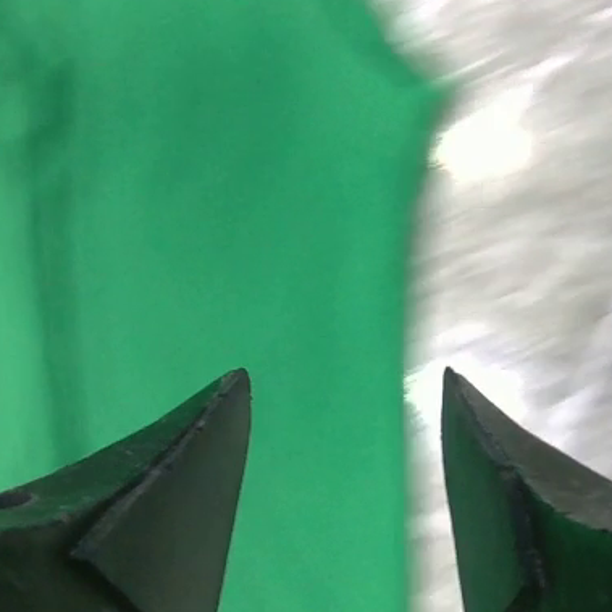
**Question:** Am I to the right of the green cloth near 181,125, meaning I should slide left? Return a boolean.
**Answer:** true

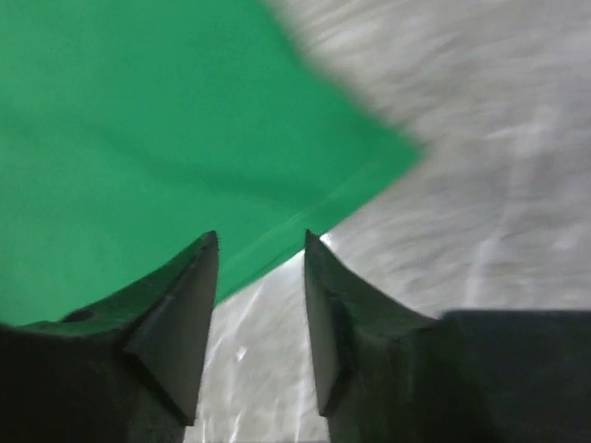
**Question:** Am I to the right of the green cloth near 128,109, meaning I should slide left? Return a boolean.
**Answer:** true

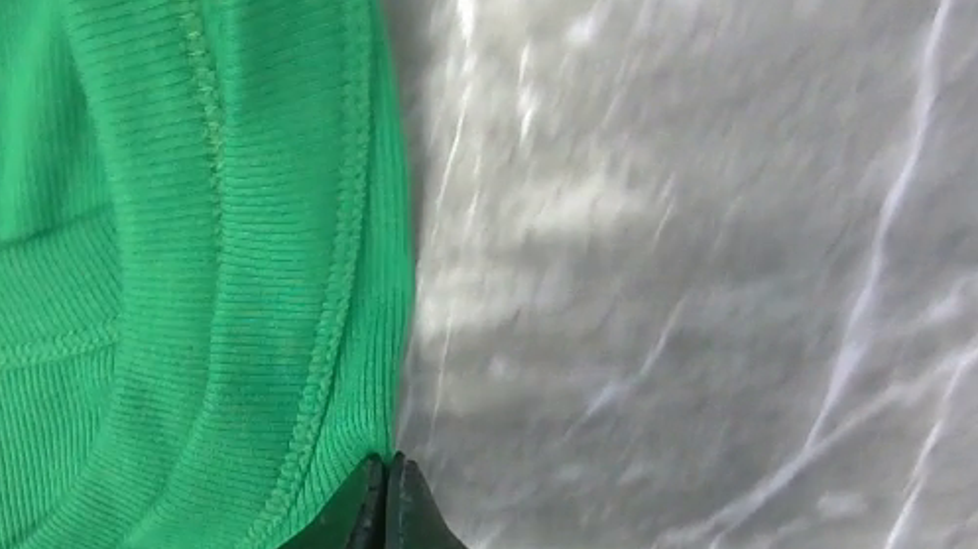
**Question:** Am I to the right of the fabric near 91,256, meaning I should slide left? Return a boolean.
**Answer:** true

